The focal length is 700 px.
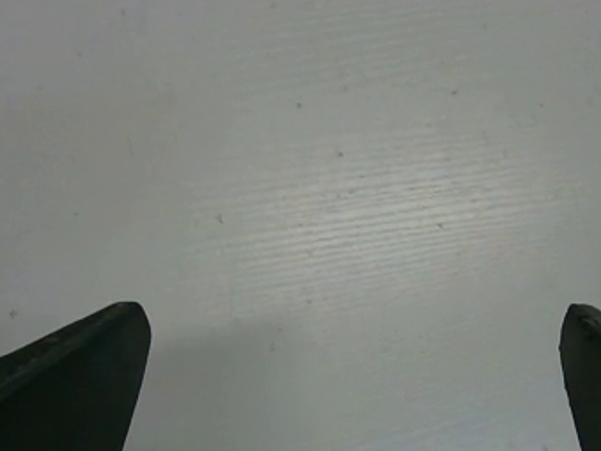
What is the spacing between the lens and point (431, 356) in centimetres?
30.7

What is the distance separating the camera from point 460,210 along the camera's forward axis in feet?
1.034

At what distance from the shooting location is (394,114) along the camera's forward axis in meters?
0.312

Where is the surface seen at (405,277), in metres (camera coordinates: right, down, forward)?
(0.047, 0.023, 0.307)

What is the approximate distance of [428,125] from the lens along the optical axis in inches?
12.41

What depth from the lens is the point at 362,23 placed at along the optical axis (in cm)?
31.2

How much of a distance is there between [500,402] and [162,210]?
174 millimetres

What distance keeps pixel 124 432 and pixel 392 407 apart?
18.0 centimetres

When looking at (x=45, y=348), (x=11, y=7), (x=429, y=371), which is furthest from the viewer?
(x=429, y=371)

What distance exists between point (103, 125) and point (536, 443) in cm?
23.9

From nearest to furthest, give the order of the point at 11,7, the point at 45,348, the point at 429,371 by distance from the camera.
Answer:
1. the point at 45,348
2. the point at 11,7
3. the point at 429,371

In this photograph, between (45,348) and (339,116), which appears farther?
(339,116)

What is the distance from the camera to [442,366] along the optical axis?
308mm

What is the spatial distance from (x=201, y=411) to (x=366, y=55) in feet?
0.552

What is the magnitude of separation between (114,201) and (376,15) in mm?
141

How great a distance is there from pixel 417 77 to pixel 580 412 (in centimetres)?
21.2

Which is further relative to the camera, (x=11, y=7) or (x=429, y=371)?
(x=429, y=371)

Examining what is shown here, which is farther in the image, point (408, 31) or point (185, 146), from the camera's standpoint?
point (408, 31)

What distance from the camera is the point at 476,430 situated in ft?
1.014

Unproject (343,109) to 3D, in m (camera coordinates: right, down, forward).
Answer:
(0.019, -0.051, 0.307)

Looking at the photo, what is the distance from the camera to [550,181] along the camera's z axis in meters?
0.326

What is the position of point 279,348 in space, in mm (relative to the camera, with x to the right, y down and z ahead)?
(-8, 52, 294)

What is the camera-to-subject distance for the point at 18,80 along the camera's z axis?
0.281 m
